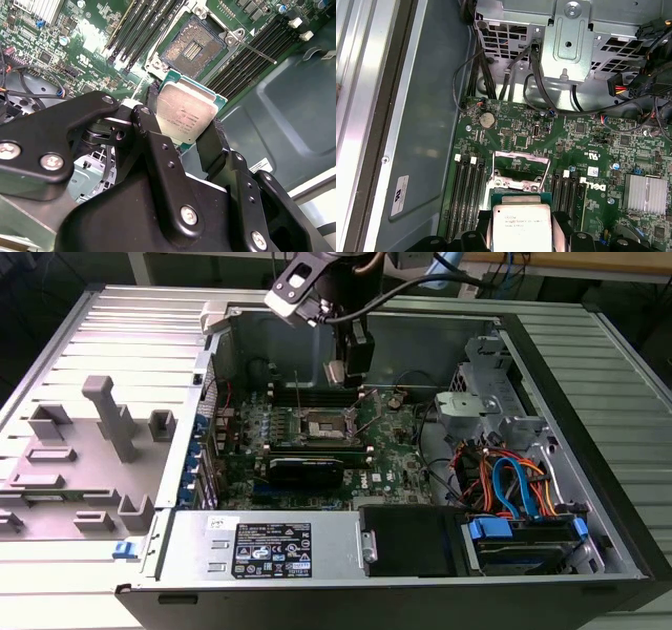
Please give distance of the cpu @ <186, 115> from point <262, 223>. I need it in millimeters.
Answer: 85
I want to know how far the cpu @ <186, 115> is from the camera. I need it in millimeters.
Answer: 147
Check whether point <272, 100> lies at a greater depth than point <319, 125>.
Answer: Yep
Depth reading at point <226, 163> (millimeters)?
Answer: 116
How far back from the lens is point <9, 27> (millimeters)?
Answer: 224
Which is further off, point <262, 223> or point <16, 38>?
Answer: point <16, 38>
